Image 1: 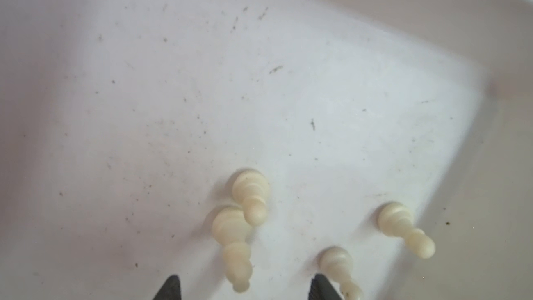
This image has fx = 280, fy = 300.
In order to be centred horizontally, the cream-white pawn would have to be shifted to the left.
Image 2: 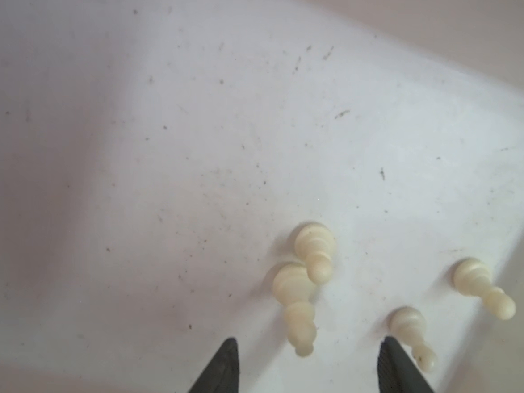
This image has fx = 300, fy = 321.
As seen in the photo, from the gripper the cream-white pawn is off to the right.
